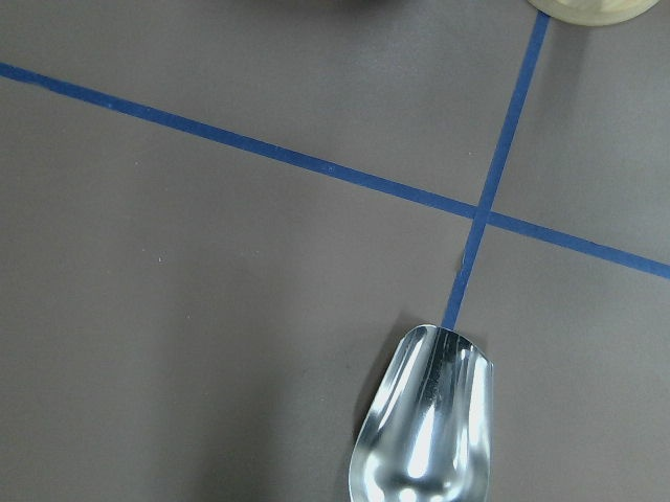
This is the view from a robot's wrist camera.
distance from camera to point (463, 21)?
Close to 36.1 centimetres.

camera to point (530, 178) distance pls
I'd say 36.5 centimetres.

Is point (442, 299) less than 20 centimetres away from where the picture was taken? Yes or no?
no

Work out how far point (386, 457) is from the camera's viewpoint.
33.9 centimetres.

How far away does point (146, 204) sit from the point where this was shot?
About 35.8 centimetres.

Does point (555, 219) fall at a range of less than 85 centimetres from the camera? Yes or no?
yes

